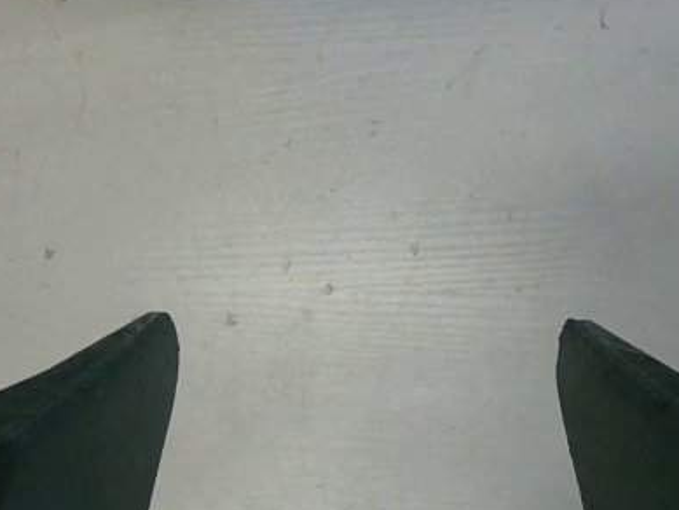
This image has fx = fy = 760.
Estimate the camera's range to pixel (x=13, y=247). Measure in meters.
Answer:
0.350 meters
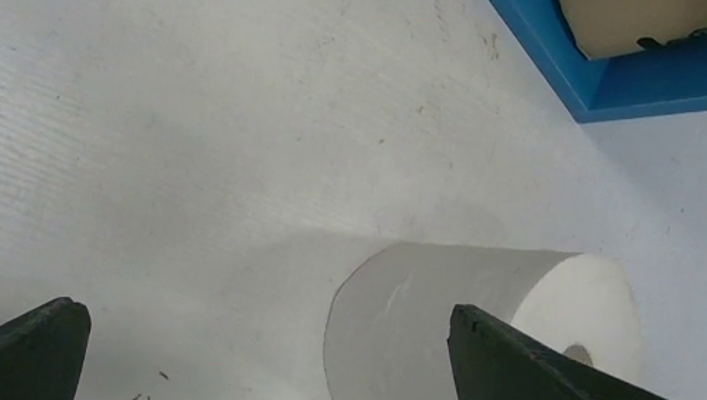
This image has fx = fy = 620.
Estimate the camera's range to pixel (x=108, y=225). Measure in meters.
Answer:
0.237 meters
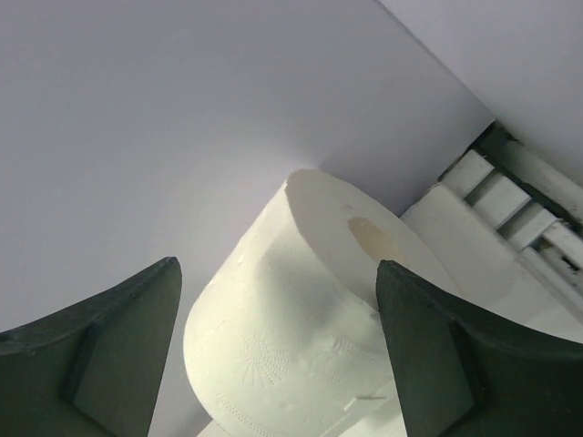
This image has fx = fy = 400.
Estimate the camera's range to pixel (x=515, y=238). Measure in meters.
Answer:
0.212 meters
